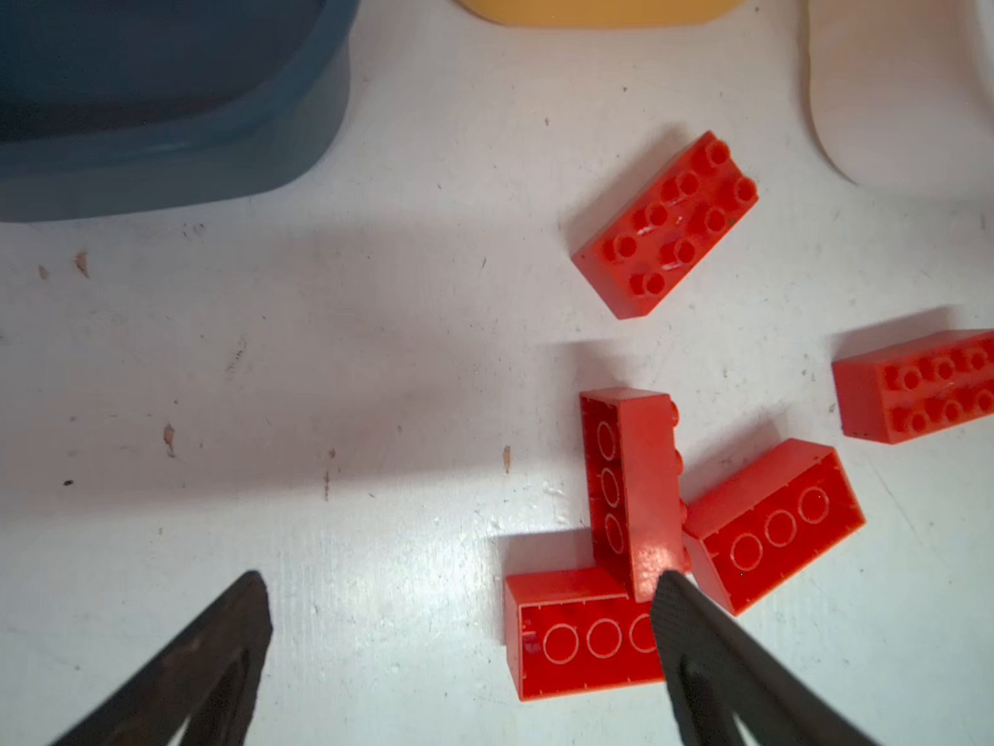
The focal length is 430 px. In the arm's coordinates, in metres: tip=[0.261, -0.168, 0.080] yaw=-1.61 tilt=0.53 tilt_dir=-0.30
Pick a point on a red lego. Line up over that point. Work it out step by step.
Red lego: at (634, 261)
Where the gripper would land: (428, 505)
Error right in the picture ≈ 0.073 m
Error up in the picture ≈ 0.085 m
Picture right, in the arm's axes = (cos(yaw), sin(yaw)) = (cos(-1.61), sin(-1.61)) = (-0.039, -0.999)
Picture up, in the arm's axes = (-sin(yaw), cos(yaw)) = (0.999, -0.039)
Move = error right × picture right + error up × picture up = 0.073 × (-0.039, -0.999) + 0.085 × (0.999, -0.039) = (0.082, -0.076) m
New position = tip + move = (0.261, -0.168) + (0.082, -0.076) = (0.343, -0.244) m
Length of the move = √(0.082² + (-0.076)²) = 0.112 m
Lined up before the move (within 0.02 m)? 0.112 ≥ 0.02, so no
